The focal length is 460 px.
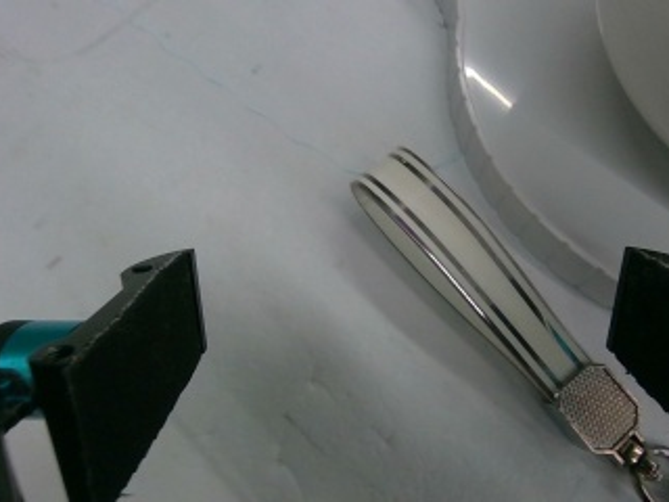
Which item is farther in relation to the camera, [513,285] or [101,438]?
[513,285]

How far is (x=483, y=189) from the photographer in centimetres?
13.0

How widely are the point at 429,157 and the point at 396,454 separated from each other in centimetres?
8.4

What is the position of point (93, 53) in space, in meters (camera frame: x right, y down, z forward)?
(-0.086, -0.071, 0.167)

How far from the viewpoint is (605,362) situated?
11.2 centimetres

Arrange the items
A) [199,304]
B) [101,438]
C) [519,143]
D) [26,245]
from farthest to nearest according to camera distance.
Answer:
[26,245] > [519,143] > [199,304] > [101,438]

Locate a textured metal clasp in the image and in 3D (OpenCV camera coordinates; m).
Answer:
(596, 408), at (0.061, 0.036, 0.101)

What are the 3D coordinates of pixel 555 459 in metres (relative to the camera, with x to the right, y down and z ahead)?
(0.053, 0.050, 0.106)

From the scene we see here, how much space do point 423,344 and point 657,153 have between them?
3.16 inches

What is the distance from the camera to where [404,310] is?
0.123m

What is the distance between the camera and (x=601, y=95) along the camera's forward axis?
12.3cm

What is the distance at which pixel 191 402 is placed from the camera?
4.75 inches

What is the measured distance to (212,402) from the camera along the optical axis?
0.394 ft

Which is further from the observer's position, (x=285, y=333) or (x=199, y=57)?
(x=199, y=57)

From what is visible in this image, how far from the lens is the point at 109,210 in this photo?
0.144 m

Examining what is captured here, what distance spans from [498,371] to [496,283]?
0.080 feet

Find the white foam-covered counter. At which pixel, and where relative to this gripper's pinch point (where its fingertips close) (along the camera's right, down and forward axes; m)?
[126, 126], offset (-0.083, -0.048, 0.042)

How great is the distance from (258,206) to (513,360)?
0.083 metres

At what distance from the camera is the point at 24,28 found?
0.573 feet
